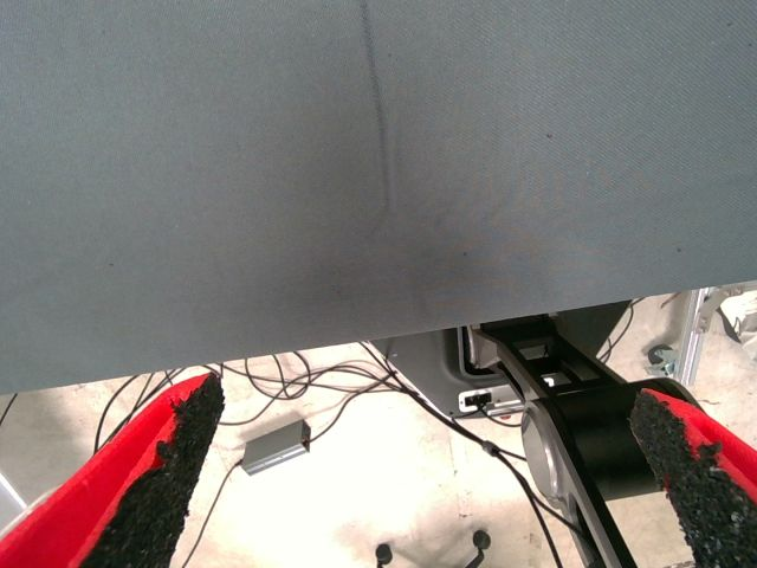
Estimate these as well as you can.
The width of the grey box at pixel (282, 444) is 0.3 feet.
The overall length of the grey box at pixel (282, 444) works out to 0.7 feet.
In camera coordinates, the grey box at pixel (282, 444) has a depth of 4.6 feet.
